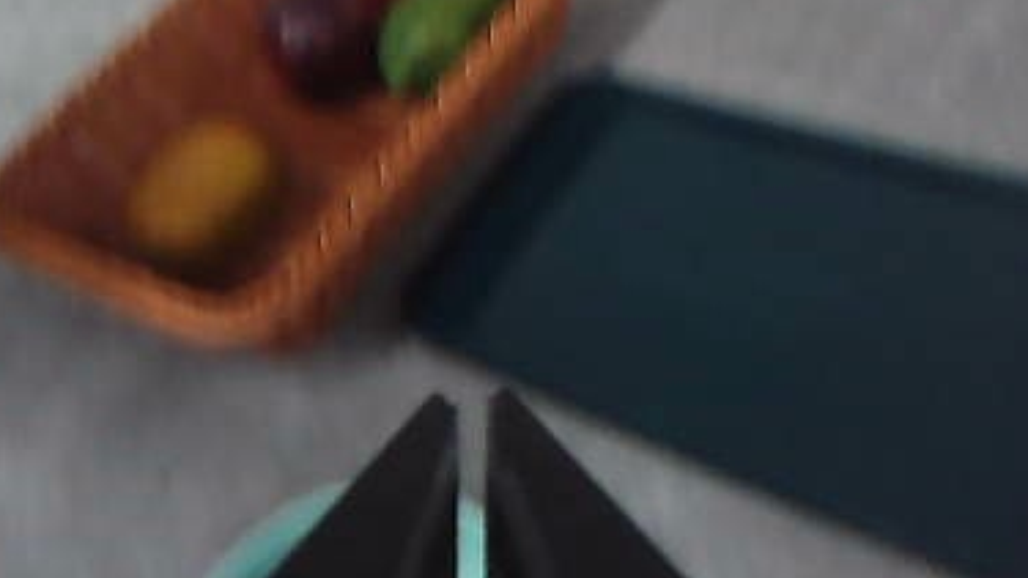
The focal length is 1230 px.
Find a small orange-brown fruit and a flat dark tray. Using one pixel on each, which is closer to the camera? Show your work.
Small orange-brown fruit: pixel (204, 187), depth ~ 52.1 cm
Flat dark tray: pixel (812, 321), depth ~ 46.0 cm
Depths: 46.0 < 52.1
Closer to the camera: flat dark tray
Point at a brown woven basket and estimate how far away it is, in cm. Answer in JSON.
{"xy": [297, 269], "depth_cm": 47.1}
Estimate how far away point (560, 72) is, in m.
0.598
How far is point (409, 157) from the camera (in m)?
0.501
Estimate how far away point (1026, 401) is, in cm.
41.7
